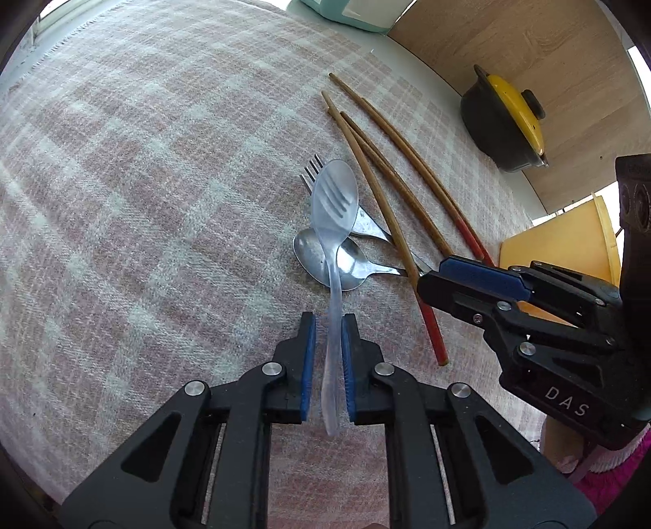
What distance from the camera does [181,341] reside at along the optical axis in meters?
0.099

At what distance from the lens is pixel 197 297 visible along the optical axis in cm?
10.8

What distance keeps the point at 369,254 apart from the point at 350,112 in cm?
12.1

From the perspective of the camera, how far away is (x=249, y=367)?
0.361 ft

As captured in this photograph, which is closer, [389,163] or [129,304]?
[129,304]

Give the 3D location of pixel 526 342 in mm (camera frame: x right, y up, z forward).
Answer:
(74, -31, 66)

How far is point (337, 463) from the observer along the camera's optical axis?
4.45 inches

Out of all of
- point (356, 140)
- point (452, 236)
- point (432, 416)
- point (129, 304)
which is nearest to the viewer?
point (432, 416)

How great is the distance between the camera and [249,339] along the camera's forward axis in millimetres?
114

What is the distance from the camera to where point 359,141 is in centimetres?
17.1

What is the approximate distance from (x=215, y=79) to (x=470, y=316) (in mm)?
219

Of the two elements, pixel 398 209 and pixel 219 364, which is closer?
pixel 219 364

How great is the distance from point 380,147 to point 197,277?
0.163 m

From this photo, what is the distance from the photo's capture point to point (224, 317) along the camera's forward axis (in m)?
0.111

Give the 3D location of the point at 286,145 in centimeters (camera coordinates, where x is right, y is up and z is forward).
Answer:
(-2.5, 7.1, 14.8)

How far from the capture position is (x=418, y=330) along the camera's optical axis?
15.9cm

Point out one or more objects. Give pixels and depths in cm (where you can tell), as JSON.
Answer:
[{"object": "clear plastic spoon", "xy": [336, 200]}, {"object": "steel spoons", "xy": [313, 256], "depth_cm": 13.5}]

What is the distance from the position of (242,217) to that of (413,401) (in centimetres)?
11.4
